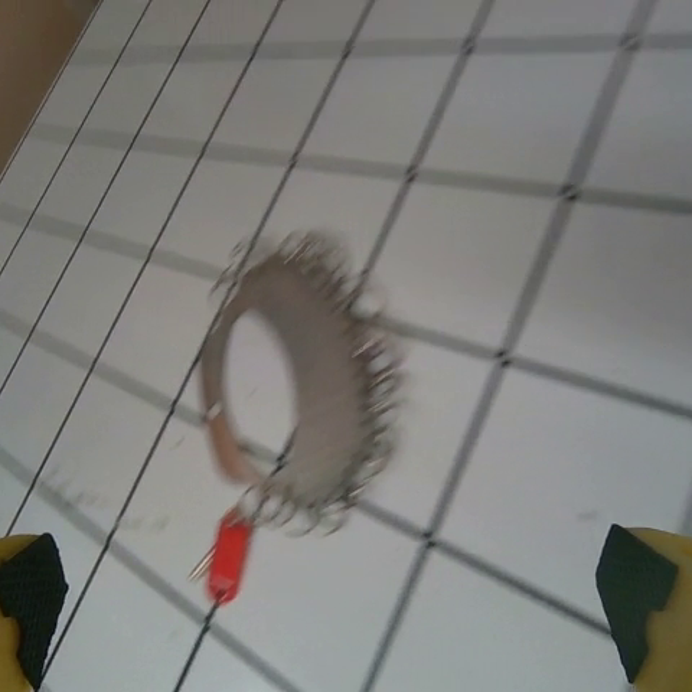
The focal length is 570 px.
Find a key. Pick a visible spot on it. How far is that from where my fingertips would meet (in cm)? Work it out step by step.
Where the fingertips would meet: at (329, 562), depth ≈ 9.3 cm
Key: at (228, 558), depth ≈ 33.3 cm
Forward = object depth − fingertip depth = 33.3 − 9.3 = 24.0 cm
Right of the fingertips ≈ -5.4 cm
Down from the fingertips ≈ 8.7 cm
Straight-line distance = √(forward² + right² + down²) = √(24.0² + (-5.4)² + 8.7²) = 26.1 cm
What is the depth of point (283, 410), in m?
0.351
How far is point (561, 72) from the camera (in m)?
0.339
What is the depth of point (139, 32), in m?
0.600
